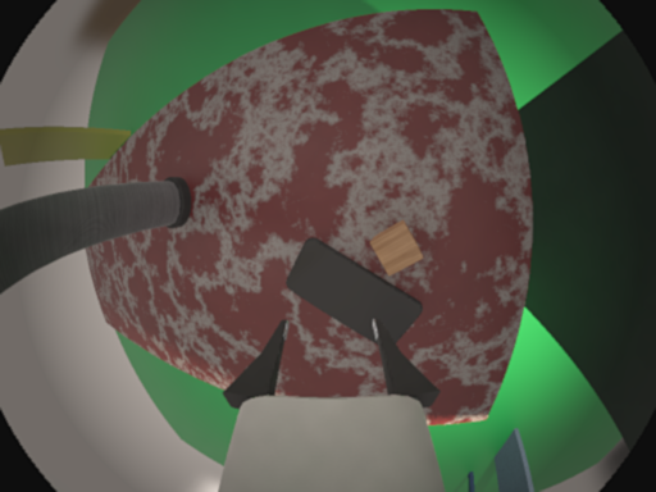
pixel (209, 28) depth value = 99 cm
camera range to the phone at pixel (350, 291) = 26 cm
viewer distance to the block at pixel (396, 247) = 21 cm
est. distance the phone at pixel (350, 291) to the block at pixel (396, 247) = 8 cm
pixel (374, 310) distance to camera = 26 cm
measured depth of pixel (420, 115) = 20 cm
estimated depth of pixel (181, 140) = 31 cm
